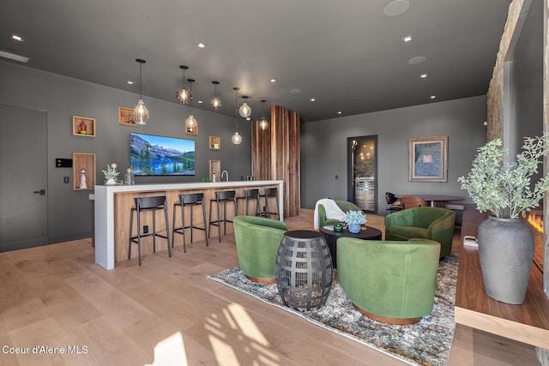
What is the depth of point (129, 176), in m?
4.547
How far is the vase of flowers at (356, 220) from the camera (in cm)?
341.5
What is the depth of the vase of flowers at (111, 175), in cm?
419.5
